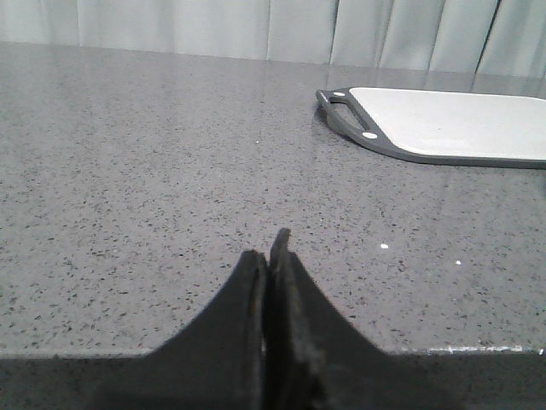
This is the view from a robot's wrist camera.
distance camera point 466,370 I'd estimate 19.6 centimeters.
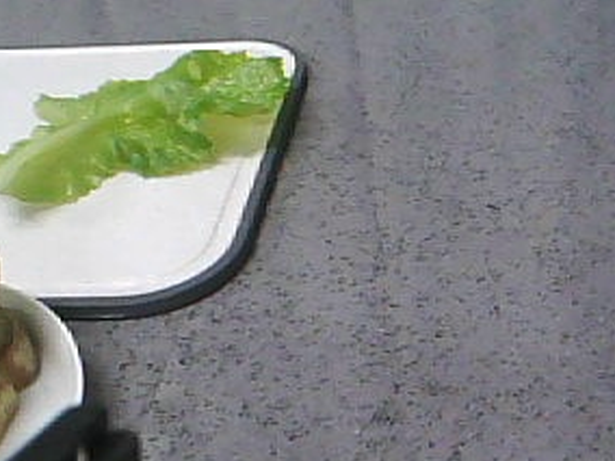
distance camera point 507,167 I'd estimate 49.4 centimeters.
